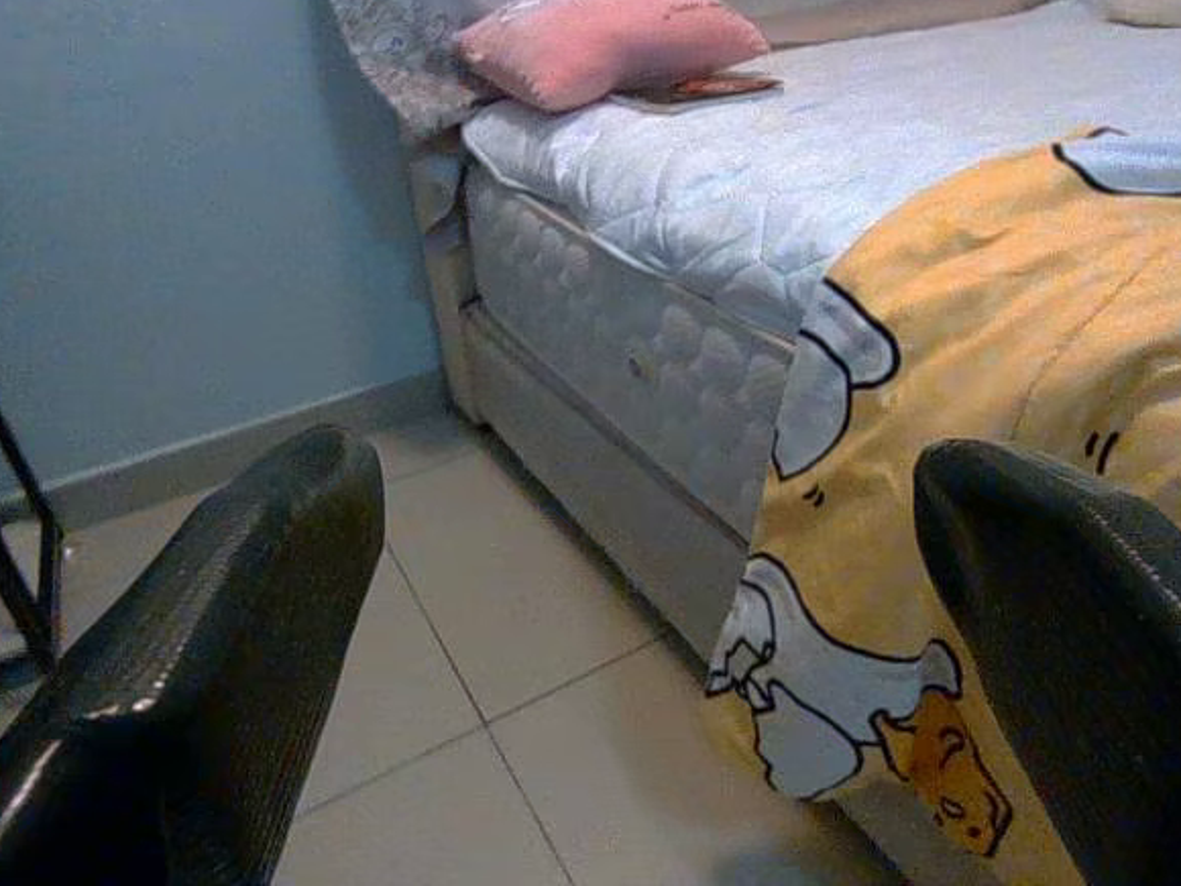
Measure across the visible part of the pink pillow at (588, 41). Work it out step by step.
Actual size: about 34.9 cm
Opposite edges: (477, 71), (725, 6)
Apparent size = sqrt((725 - 477)^2 + (71 - 6)^2) = 256 px
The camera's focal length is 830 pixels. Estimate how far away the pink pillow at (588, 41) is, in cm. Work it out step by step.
Distance = focal length * actual size / apparent size = 830 * 34.9 / 256 = 113.2 cm
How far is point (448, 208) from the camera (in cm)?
122.8
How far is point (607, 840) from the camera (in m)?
0.820
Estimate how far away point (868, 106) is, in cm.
92.1
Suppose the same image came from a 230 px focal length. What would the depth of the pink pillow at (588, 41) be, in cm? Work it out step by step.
Distance = focal length * actual size / apparent size = 230 * 34.9 / 256 = 31.4 cm
